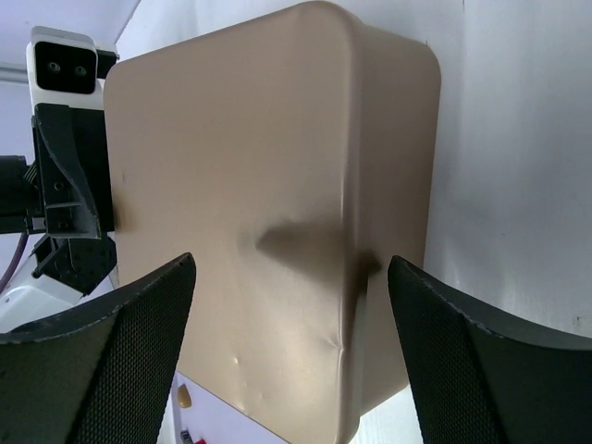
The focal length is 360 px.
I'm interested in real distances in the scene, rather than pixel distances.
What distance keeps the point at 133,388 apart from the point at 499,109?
6.19 inches

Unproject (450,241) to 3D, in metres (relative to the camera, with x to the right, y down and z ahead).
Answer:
(0.068, 0.009, 0.162)

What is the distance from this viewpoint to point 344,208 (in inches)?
5.02

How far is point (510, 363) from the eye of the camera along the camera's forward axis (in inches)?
2.61

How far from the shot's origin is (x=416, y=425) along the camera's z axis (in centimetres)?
18.6

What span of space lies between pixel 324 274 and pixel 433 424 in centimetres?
5.9

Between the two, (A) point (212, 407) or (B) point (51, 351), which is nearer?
(B) point (51, 351)

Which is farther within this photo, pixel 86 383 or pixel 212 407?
pixel 212 407

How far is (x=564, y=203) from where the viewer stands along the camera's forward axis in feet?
0.41

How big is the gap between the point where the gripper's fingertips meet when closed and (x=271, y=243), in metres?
0.01

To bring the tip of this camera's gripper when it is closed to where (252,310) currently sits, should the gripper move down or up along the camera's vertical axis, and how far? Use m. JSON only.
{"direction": "down", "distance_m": 0.023}

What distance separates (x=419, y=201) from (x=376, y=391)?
8.6 centimetres

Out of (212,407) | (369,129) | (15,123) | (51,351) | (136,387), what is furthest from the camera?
(15,123)

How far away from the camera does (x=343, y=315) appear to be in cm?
13.5

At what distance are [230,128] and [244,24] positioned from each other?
0.136 feet

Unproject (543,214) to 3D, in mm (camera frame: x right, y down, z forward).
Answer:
(90, -3, 132)

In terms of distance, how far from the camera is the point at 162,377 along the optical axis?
117 millimetres

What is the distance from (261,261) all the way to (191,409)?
0.40m

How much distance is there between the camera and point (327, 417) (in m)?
0.15

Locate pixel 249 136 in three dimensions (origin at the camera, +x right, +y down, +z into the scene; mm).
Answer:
(-20, -35, 151)

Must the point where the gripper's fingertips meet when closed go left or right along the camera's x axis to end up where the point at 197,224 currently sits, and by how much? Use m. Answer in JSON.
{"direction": "left", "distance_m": 0.048}

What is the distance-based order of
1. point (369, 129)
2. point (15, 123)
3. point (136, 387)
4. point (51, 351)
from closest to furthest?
point (51, 351)
point (136, 387)
point (369, 129)
point (15, 123)

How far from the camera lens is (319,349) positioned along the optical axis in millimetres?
145

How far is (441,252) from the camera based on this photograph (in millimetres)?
166

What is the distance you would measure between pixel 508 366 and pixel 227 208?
5.05 inches

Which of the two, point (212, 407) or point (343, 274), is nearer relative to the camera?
point (343, 274)

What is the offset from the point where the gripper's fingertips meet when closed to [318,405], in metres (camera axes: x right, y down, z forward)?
(0.012, 0.059, 0.001)
